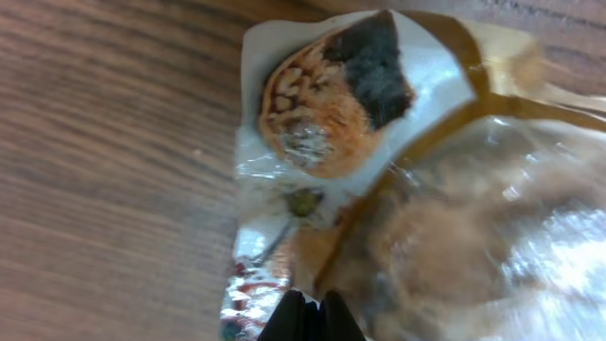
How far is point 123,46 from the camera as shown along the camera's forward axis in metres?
0.098

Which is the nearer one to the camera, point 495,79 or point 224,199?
point 495,79

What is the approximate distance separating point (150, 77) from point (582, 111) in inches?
4.64

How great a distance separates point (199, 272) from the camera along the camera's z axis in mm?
130

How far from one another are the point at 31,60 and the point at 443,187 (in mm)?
121

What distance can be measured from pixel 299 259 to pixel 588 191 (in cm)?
8.7

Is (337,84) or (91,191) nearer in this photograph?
(337,84)

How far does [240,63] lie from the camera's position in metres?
0.098

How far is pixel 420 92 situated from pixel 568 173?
0.049 meters

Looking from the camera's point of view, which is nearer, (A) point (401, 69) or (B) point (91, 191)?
(A) point (401, 69)

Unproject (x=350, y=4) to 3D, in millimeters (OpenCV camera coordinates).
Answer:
(12, -41, 90)

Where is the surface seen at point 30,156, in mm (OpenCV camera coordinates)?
(-86, -5, 115)

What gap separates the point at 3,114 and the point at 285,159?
0.284 ft

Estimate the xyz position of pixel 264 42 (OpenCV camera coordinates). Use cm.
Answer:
(-1.0, -3.3, 9.5)

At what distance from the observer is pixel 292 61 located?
0.095 meters

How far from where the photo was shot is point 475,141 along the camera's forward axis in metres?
0.099

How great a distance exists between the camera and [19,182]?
11.9 centimetres

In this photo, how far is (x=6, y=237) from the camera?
0.426 feet

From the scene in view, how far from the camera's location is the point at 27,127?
0.110 metres

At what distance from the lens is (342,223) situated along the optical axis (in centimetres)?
10.9

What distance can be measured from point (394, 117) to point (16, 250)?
14.2cm
